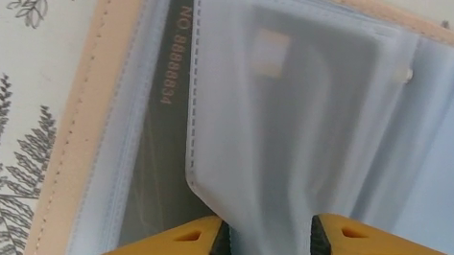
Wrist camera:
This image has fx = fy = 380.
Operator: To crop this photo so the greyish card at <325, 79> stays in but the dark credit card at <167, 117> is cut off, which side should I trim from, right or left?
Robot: Left
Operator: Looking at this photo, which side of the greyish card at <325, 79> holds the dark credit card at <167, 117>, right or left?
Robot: Left
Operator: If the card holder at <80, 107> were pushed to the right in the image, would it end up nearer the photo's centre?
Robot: Yes
